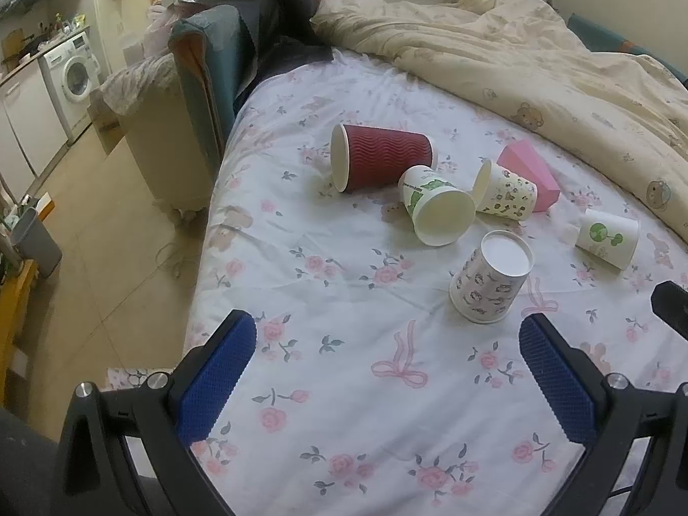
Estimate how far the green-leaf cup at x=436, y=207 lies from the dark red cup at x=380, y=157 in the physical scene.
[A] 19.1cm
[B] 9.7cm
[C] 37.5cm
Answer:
B
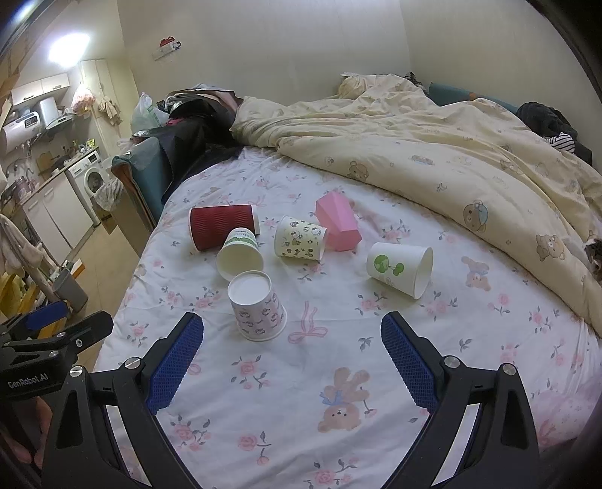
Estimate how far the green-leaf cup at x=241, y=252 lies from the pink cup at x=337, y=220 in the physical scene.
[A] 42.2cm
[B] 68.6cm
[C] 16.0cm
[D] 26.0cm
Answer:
C
